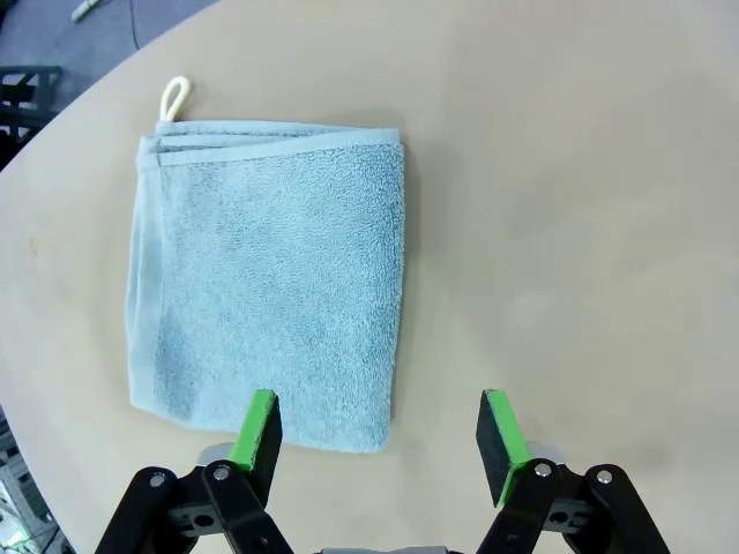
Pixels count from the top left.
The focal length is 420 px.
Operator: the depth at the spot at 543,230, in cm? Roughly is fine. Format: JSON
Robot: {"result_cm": 19}
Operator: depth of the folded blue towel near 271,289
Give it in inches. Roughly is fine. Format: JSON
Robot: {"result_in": 9}
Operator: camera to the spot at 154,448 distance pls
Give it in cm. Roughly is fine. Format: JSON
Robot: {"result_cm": 31}
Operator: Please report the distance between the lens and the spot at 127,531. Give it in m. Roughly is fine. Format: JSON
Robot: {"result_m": 0.07}
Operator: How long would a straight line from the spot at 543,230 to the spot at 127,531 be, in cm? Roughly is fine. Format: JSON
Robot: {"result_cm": 20}
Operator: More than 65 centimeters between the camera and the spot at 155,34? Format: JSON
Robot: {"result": true}
